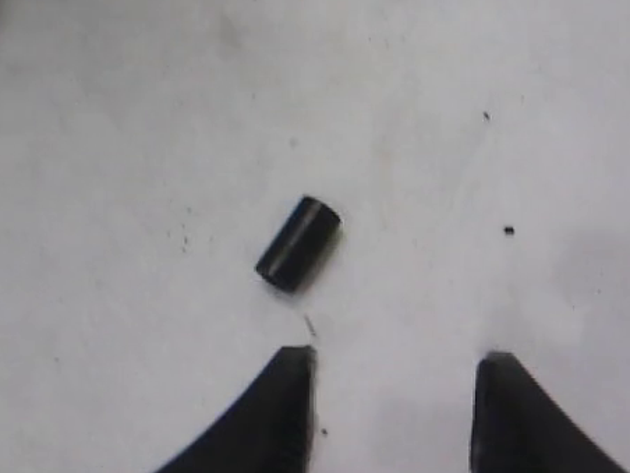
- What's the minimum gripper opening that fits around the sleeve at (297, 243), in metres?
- I'd say 0.019m.
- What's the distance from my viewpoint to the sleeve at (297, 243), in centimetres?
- Estimated at 26.0cm.
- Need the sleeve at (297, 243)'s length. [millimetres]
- I'd put the sleeve at (297, 243) at 37mm.
